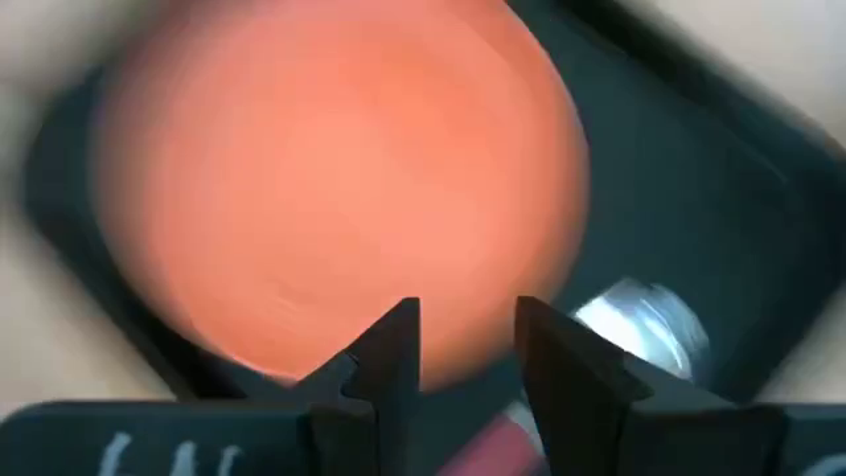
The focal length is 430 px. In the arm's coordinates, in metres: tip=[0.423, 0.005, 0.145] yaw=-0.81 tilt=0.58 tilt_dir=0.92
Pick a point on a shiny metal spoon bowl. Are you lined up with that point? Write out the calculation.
Shiny metal spoon bowl: at (636, 321)
Spot straight below the gripper: (469, 323)
Error right in the picture ~ 0.095 m
Error up in the picture ~ 0.000 m
Picture right, in the arm's axes = (cos(yaw), sin(yaw)) = (cos(-0.81), sin(-0.81)) = (0.689, -0.724)
Picture up, in the arm's axes = (-sin(yaw), cos(yaw)) = (0.724, 0.689)
Move = error right * picture right + error up * picture up = 0.095 * (0.689, -0.724) + 0.000 * (0.724, 0.689) = (0.065, -0.069) m
New position = tip + move = (0.423, 0.005) + (0.065, -0.069) = (0.488, -0.064) m
Distance to move = sqrt(0.065**2 + (-0.069)**2) = 0.095 m
Lined up (within 0.02 m)? 0.095 >= 0.02, so no
